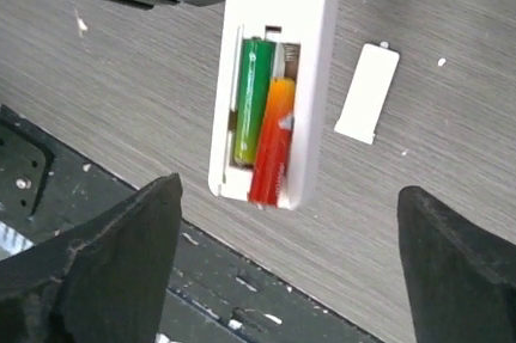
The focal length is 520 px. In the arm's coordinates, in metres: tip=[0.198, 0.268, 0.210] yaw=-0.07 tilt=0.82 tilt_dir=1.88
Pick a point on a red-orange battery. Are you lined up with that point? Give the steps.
Red-orange battery: at (278, 116)
Going straight down, the gripper lands at: (325, 171)
Gap right in the image ≈ -0.012 m
Gap up in the image ≈ 0.020 m
Image right, in the arm's axes = (cos(yaw), sin(yaw)) = (cos(-0.07), sin(-0.07)) = (0.998, -0.070)
Image up, in the arm's axes = (-sin(yaw), cos(yaw)) = (0.070, 0.998)
Move = gap right × image right + gap up × image up = -0.012 × (0.998, -0.070) + 0.020 × (0.070, 0.998) = (-0.011, 0.021) m
Goal = tip + move = (0.198, 0.268) + (-0.011, 0.021) = (0.187, 0.289) m
Length of the move = √((-0.011)² + 0.021²) = 0.024 m
Lined up (within 0.02 m)? 0.024 ≥ 0.02, so no
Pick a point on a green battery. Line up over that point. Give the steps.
Green battery: at (258, 49)
Going straight down, the gripper lands at: (325, 171)
Gap right in the image ≈ -0.021 m
Gap up in the image ≈ 0.043 m
Image right, in the arm's axes = (cos(yaw), sin(yaw)) = (cos(-0.07), sin(-0.07)) = (0.998, -0.070)
Image up, in the arm's axes = (-sin(yaw), cos(yaw)) = (0.070, 0.998)
Move = gap right × image right + gap up × image up = -0.021 × (0.998, -0.070) + 0.043 × (0.070, 0.998) = (-0.018, 0.044) m
Goal = tip + move = (0.198, 0.268) + (-0.018, 0.044) = (0.180, 0.312) m
Length of the move = √((-0.018)² + 0.044²) = 0.048 m
Lined up before the move (within 0.02 m)? 0.048 ≥ 0.02, so no
